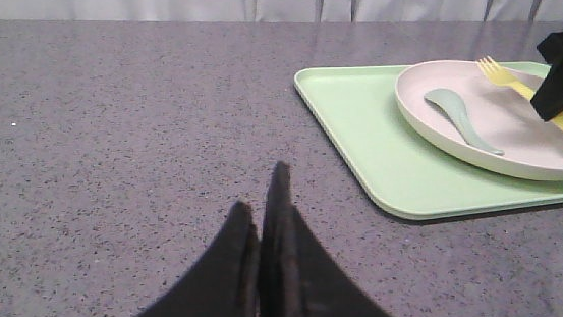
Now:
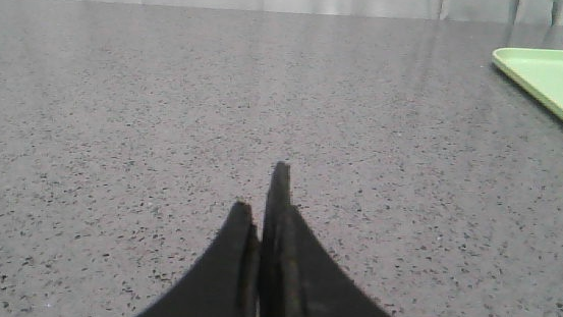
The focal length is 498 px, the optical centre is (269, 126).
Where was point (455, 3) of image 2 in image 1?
[268, 5]
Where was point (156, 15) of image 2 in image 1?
out of view
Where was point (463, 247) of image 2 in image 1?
out of view
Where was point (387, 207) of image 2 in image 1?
hidden
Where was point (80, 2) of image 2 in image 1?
out of view
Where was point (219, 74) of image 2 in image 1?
[22, 132]
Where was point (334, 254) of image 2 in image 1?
out of view
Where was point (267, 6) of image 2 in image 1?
[79, 13]
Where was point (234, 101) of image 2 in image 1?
[39, 173]
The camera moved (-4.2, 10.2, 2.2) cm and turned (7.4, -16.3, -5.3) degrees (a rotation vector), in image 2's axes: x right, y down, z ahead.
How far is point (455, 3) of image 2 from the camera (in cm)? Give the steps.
In image 1: (268, 5)
Lens distortion: small
Without the rotation = (268, 5) rotated by (-7.4, 16.3, 5.3) degrees = (421, 75)
Parallax in y = 75 - 3 = 72 px
Pixels from centre = 75 - 126 = -51 px
Depth = (focal length * move down - pixels from centre * move ahead) / parallax = (498 * 10.2 - (-51) * 2.2) / 72 = (5079.6 - (-112.2)) / 72 = 5191.8 / 72 = 72.1 cm
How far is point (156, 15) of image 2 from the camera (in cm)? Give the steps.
In image 1: out of view, so can't triangulate
Depth: about 68.7 cm
